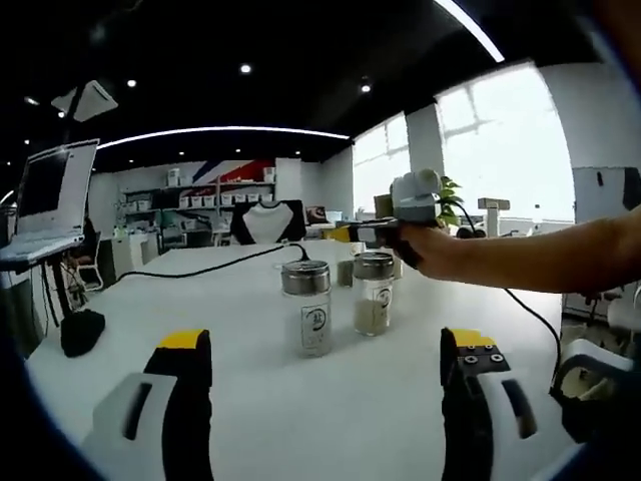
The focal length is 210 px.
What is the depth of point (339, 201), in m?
4.49
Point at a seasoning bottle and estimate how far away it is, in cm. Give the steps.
Location: (305, 278)
Endpoints: (287, 309), (329, 308)
Size in pixels = sqrt((329 - 287)^2 + (309 - 308)^2) = 42 px
Real size ≈ 3.8 cm
Depth = focal length * real size / size in pixels = 210 * 3.8 / 42 = 19.0 cm
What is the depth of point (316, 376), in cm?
14.9
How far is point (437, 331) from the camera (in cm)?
18.4
